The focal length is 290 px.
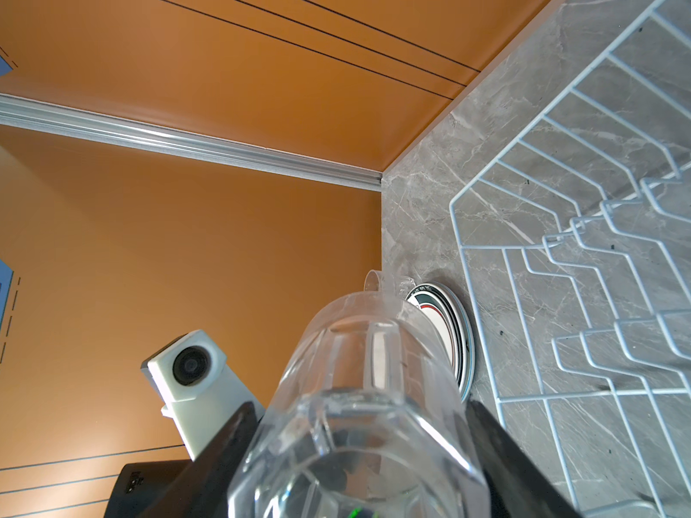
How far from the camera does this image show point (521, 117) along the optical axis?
0.38 m

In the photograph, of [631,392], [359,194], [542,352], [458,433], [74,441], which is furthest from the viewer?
[359,194]

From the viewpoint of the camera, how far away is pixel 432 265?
21.64 inches

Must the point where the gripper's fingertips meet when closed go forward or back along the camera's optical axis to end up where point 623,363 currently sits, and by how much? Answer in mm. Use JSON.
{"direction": "forward", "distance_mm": 161}

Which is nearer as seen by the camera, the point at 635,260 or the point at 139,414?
the point at 635,260

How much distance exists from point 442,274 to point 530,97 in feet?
0.93

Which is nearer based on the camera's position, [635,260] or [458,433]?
[458,433]

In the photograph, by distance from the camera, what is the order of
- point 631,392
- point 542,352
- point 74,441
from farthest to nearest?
point 74,441
point 542,352
point 631,392

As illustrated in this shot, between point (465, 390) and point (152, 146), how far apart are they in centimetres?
80.0

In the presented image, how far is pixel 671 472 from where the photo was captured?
22.2 centimetres

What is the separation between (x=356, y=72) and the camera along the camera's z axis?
50.8 cm

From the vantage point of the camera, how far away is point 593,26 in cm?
29.6

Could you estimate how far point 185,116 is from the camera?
0.65m

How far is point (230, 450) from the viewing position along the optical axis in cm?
7.7

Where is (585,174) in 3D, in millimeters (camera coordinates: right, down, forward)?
(261, -86, 296)

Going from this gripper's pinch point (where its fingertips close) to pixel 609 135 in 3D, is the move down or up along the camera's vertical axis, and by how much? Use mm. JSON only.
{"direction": "up", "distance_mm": 166}

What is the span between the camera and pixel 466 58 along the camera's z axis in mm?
469

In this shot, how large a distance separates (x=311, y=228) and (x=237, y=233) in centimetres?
18.6

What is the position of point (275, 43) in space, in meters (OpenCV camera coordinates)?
(-0.109, -0.323, 0.462)

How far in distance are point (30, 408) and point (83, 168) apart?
446 millimetres

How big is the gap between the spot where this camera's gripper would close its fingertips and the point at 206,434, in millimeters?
133

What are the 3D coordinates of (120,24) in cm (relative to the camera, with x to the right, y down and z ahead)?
(-33.4, -32.9, 44.6)

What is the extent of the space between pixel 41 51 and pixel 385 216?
0.70 m

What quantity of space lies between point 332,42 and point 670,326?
525mm

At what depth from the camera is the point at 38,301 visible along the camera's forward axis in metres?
0.60

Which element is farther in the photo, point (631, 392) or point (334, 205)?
point (334, 205)

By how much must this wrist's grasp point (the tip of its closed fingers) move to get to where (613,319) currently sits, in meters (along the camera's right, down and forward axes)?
(0.254, 0.006, 0.170)
